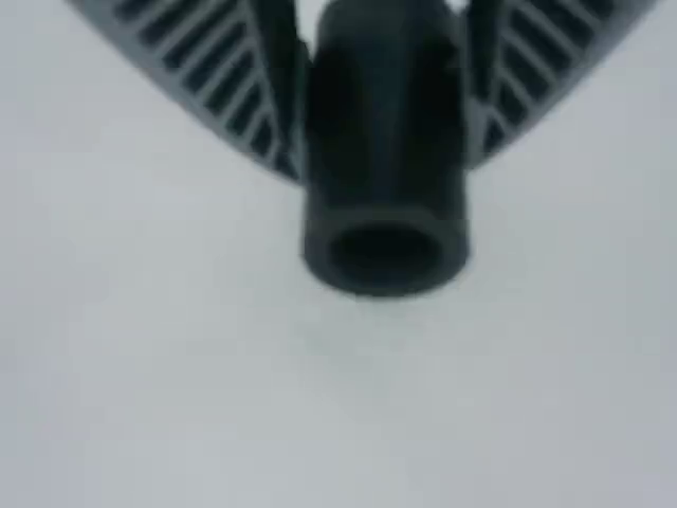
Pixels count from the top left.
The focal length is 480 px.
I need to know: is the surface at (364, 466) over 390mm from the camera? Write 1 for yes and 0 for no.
0
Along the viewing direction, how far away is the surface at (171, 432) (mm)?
197mm from the camera.
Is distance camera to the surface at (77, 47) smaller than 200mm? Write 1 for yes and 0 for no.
1
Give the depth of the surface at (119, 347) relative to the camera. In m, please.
Approximately 0.183m.
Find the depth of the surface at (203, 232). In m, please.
That's 0.165m.
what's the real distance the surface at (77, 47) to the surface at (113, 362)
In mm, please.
The distance is about 113mm.
